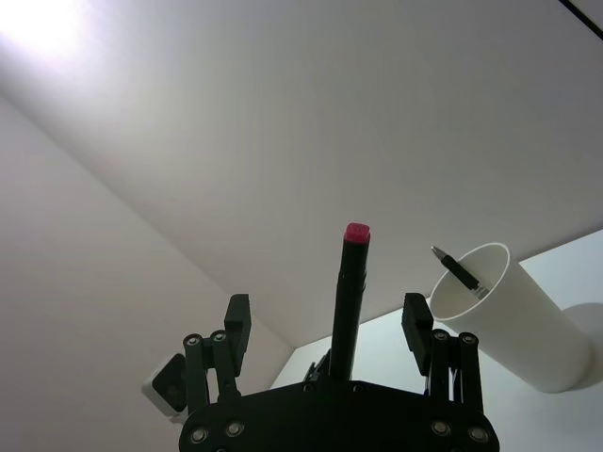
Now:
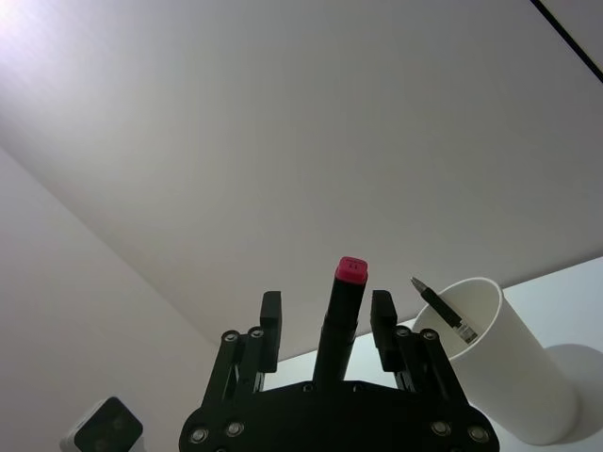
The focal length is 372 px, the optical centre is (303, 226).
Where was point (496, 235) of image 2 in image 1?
[519, 205]
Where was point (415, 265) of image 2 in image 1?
[443, 238]
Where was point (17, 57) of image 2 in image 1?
[77, 73]
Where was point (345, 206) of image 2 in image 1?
[373, 186]
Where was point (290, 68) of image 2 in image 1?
[314, 61]
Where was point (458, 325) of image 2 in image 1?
[475, 287]
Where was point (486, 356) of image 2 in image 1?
[495, 310]
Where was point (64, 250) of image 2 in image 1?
[125, 241]
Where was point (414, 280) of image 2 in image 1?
[434, 249]
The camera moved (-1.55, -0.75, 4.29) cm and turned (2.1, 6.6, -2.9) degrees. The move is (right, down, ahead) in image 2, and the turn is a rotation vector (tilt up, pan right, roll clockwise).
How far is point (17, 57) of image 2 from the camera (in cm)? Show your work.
Match in image 1: (77, 73)
Lens distortion: small
Corrected for the turn = (77, 73) rotated by (-2.1, -6.6, 2.9) degrees = (26, 64)
Parallax in x = 26 - 17 = 9 px, too small to triangulate
Depth ≈ 66.2 cm
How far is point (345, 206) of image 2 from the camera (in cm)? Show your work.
Match in image 1: (373, 186)
Lens distortion: small
Corrected for the turn = (373, 186) rotated by (-2.1, -6.6, 2.9) degrees = (331, 203)
Parallax in x = 331 - 345 = -14 px
Pixels from centre = 331 - 303 = 28 px
Depth = (focal length · move right - pixels from centre · move ahead) / parallax = (372 · (-1.55) - 28 · 4.29) / (-14) = (-576.6 - 120.12) / (-14) = -696.72 / (-14) = 49.8 cm
